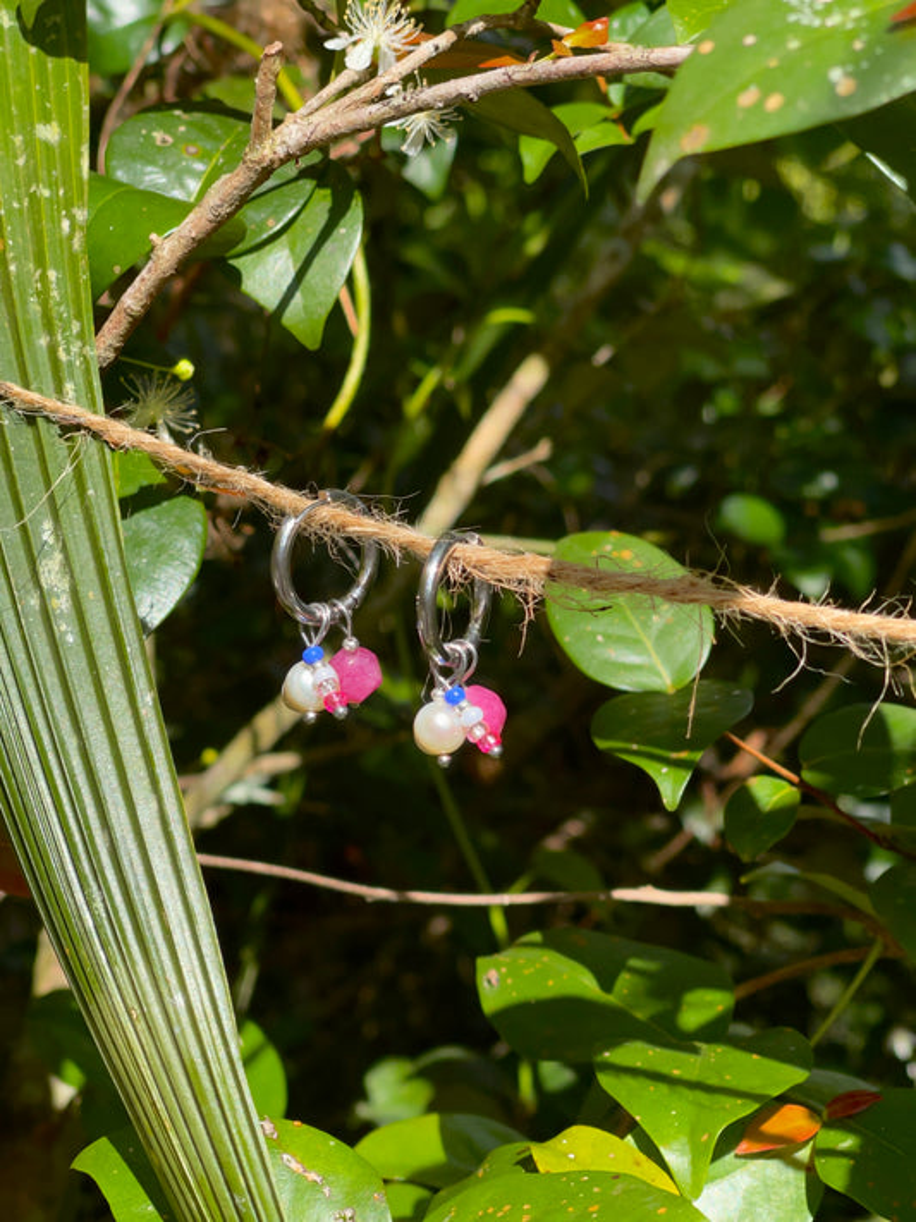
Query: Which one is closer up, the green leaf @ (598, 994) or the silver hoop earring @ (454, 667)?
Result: The silver hoop earring is in front.
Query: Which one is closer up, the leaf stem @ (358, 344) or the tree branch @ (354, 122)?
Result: The tree branch is in front.
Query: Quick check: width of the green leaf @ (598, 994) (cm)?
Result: About 1.6 centimeters across.
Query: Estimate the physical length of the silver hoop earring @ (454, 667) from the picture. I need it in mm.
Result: 24 millimeters or so.
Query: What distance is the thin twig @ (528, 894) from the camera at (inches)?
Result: Somewhere near 9.2 inches.
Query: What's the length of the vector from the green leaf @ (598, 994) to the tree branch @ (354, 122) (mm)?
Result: It's about 107 millimeters.
